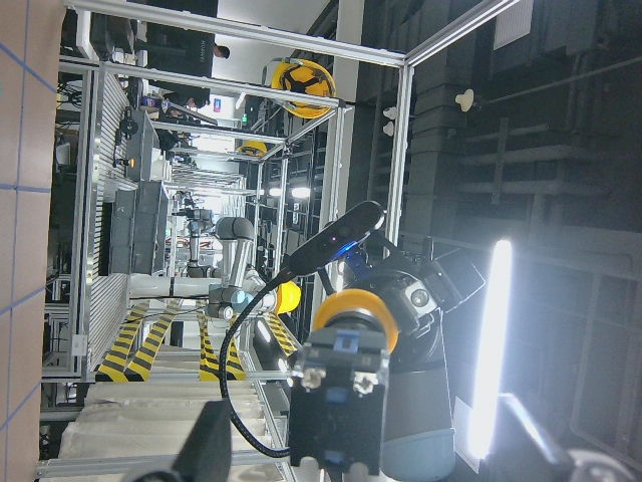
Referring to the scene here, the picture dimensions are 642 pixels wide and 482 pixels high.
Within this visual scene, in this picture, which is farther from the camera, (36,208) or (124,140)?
(124,140)

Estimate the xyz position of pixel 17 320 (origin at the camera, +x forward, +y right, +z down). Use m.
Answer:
(0.970, -0.641, 0.163)

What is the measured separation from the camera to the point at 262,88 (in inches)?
70.62

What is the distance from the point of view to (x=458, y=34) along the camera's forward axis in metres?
1.162

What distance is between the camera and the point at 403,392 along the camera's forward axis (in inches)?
16.95

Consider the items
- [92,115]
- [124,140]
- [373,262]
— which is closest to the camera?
[373,262]

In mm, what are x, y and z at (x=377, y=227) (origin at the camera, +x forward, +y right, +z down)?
(369, 43, -12)

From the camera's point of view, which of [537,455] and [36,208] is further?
[36,208]

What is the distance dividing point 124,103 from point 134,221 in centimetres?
72.0

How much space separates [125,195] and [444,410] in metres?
1.739

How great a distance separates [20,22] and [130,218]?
1076mm

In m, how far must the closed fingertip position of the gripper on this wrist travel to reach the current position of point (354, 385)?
0.107

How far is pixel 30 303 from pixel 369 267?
0.988 meters

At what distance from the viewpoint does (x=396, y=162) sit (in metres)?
1.453

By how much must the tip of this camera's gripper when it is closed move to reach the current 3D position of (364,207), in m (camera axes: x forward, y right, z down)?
(0.214, 0.020, -0.086)

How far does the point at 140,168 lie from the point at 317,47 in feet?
4.435

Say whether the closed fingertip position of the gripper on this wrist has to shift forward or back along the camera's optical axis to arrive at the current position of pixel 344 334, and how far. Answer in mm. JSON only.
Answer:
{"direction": "forward", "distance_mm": 119}

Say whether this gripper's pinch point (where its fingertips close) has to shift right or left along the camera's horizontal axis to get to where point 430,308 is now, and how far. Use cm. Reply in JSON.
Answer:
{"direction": "right", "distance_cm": 5.7}

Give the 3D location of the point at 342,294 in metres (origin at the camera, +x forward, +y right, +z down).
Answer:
(0.300, 0.012, 0.033)

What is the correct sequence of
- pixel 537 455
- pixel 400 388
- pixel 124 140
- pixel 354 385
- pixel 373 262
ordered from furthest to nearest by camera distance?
pixel 124 140
pixel 400 388
pixel 373 262
pixel 354 385
pixel 537 455

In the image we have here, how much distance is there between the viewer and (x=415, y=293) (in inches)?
12.22

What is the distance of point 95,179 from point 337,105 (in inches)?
39.02

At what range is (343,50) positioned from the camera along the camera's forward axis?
131.5 cm

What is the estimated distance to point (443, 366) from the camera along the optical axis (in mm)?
449

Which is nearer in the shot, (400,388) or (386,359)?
(386,359)

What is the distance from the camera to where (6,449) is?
3.128ft

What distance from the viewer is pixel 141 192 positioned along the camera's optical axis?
1911 millimetres
